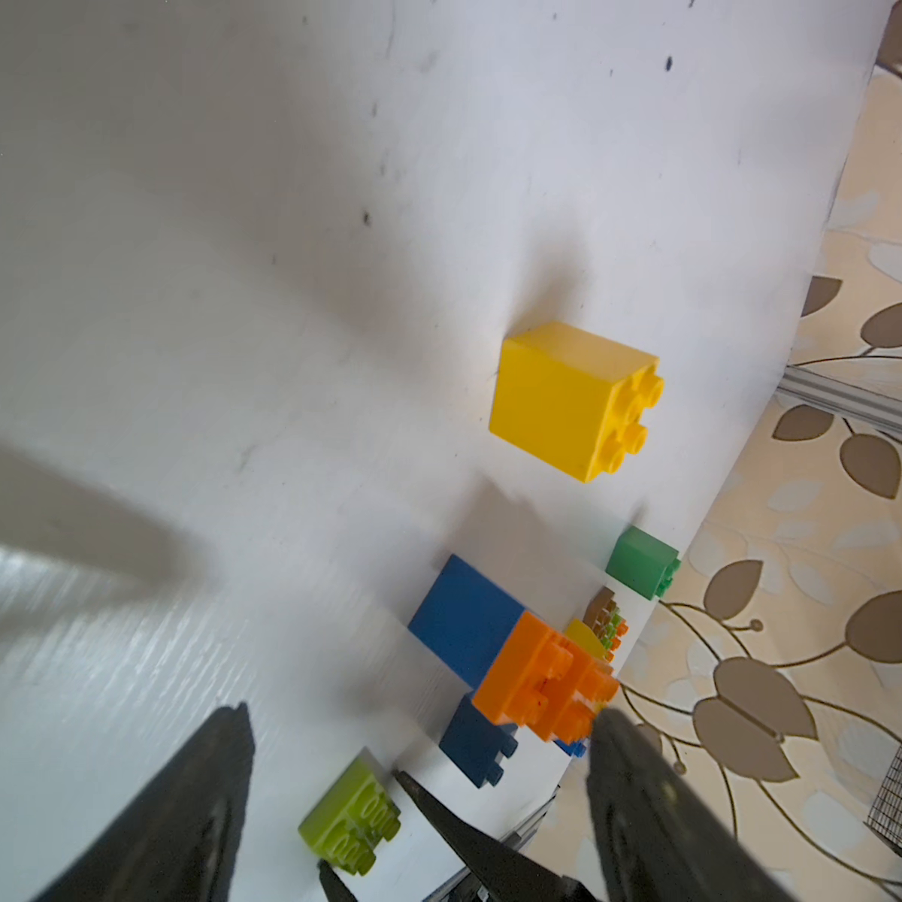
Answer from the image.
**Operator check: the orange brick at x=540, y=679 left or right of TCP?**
right

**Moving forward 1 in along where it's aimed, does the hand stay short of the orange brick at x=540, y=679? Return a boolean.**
true

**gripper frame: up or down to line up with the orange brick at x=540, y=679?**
down

